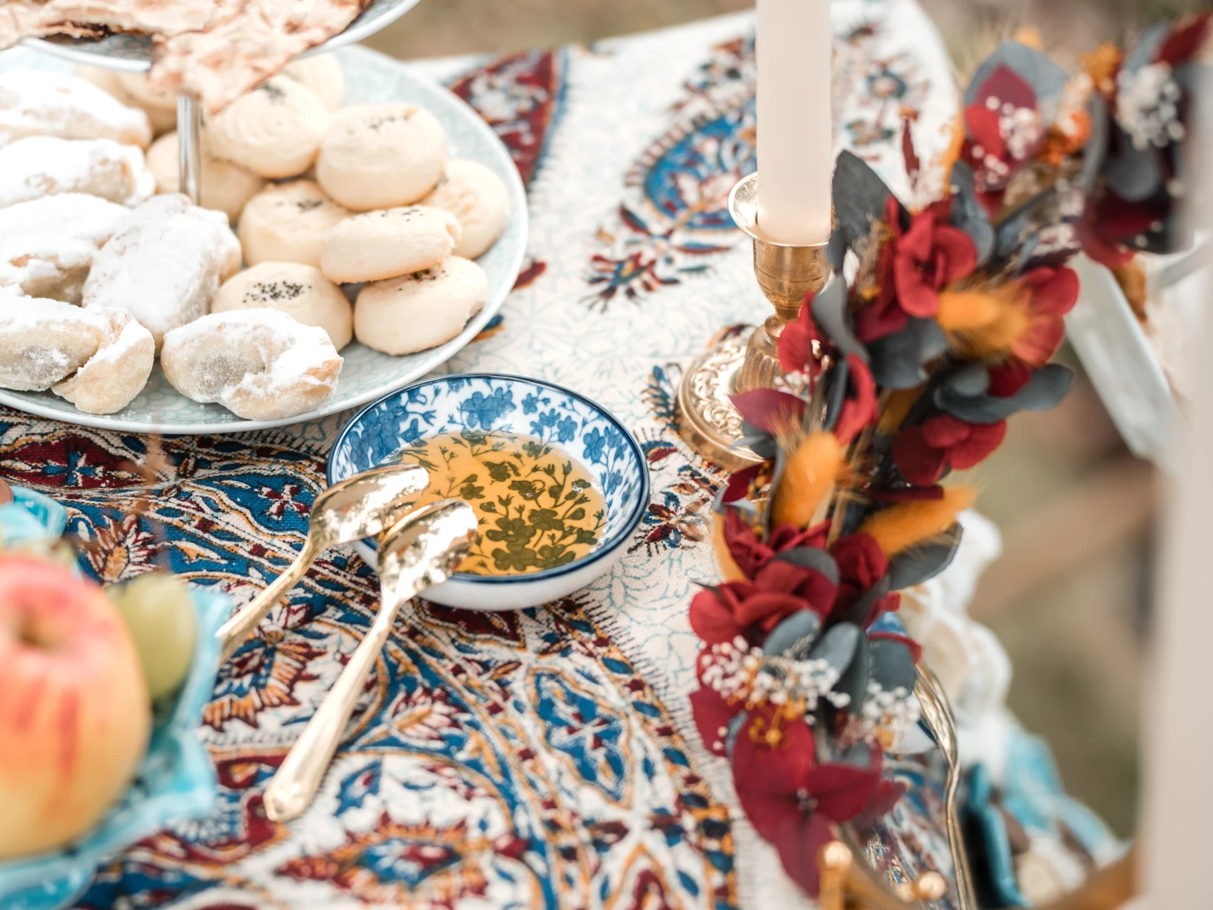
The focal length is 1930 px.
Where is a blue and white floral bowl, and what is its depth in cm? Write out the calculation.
Location: (513, 418)
Endpoints: (361, 411), (640, 520)
Apparent span = sqrt((640 - 361)^2 + (520 - 411)^2) = 300 px
Real span: about 11.1 cm
Distance = focal length * real span / apparent span = 1930 * 11.1 / 300 = 71.4 cm
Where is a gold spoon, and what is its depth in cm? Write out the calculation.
Location: (398, 584)
Endpoints: (274, 819), (454, 500)
Apparent span = sqrt((454 - 274)^2 + (819 - 500)^2) = 366 px
Real span: about 12.5 cm
Distance = focal length * real span / apparent span = 1930 * 12.5 / 366 = 65.9 cm
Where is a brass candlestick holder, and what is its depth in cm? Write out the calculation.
Location: (755, 350)
Endpoints: (705, 458), (755, 173)
Apparent span = sqrt((755 - 705)^2 + (458 - 173)^2) = 289 px
Real span: about 11.3 cm
Distance = focal length * real span / apparent span = 1930 * 11.3 / 289 = 75.5 cm
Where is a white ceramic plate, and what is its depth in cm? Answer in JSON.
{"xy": [159, 401], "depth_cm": 74.8}
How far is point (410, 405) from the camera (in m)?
0.721
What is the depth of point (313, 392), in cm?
72.5
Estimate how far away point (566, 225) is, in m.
0.871
